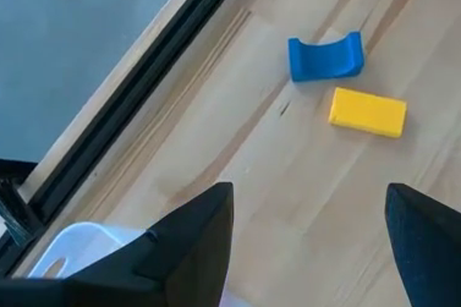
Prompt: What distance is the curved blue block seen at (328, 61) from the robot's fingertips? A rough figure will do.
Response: 253 mm

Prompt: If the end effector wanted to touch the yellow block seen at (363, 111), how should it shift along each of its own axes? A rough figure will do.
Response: right 59 mm, down 40 mm, forward 222 mm

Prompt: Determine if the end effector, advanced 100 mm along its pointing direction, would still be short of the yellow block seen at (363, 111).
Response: yes

